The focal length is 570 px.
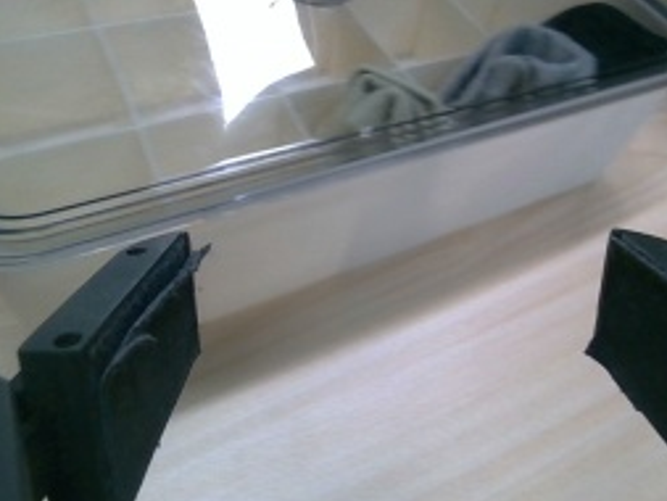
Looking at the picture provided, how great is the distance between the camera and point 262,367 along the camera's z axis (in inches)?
8.41

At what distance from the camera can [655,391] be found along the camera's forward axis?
0.275 feet

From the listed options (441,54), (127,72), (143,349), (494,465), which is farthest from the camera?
(441,54)

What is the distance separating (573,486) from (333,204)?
5.19 inches

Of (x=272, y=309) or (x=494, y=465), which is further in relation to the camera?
(x=272, y=309)

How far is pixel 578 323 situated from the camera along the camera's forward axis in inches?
9.62

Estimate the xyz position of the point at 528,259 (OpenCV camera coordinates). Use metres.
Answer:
(0.089, 0.004, 0.260)

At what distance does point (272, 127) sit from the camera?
238 millimetres

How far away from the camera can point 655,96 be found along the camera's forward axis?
0.238m

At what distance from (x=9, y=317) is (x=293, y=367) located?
107 mm

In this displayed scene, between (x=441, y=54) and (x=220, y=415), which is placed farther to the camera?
(x=441, y=54)

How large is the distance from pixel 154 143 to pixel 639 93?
19.0 cm

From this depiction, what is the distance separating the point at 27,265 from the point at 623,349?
0.130m

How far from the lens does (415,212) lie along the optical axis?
0.732 feet

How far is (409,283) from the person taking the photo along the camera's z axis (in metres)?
0.244

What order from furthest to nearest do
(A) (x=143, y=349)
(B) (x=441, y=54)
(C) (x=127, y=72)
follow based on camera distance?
(B) (x=441, y=54), (C) (x=127, y=72), (A) (x=143, y=349)

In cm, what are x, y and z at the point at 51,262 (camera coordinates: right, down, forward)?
(-6.9, 0.3, 14.1)

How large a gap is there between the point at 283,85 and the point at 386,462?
0.153m

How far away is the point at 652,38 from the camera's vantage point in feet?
0.813

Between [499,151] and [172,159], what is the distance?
0.122m

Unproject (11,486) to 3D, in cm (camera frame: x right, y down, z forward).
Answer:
(-3.0, 2.2, 5.3)

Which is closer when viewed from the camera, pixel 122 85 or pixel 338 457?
pixel 338 457

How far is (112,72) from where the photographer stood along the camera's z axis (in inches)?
10.01
